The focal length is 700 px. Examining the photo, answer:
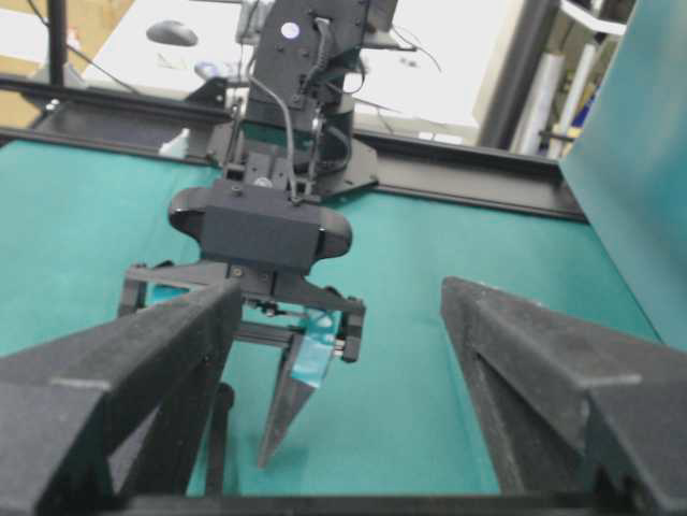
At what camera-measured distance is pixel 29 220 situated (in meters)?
0.633

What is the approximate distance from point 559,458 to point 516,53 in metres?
2.491

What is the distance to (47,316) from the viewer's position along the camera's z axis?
0.530 metres

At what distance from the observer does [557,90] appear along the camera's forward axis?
2.643 metres

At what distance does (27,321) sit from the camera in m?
0.521

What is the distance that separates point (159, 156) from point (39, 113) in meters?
0.199

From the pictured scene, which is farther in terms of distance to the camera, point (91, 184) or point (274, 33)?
point (91, 184)

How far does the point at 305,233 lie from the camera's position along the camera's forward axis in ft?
1.061

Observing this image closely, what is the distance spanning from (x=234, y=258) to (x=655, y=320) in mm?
515

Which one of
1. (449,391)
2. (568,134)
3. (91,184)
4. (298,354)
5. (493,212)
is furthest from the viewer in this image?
(568,134)

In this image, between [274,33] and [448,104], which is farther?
[448,104]

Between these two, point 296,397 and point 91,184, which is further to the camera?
point 91,184

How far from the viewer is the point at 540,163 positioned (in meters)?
0.966

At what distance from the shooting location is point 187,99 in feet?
2.949

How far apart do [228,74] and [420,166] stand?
15.42 inches

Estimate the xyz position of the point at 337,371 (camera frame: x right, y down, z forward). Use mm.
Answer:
(-1, 80, 546)

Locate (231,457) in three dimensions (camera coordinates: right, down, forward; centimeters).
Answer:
(-7.0, 12.2, 45.4)

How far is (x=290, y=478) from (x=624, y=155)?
1.909ft

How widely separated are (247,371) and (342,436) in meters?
0.090

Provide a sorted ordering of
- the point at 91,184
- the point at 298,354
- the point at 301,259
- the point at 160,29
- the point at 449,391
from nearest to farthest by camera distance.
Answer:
the point at 301,259 < the point at 298,354 < the point at 449,391 < the point at 91,184 < the point at 160,29

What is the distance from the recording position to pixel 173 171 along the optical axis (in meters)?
0.768

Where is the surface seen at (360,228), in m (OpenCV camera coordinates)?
(0.022, -0.043, 0.746)

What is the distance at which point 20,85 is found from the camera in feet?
2.806
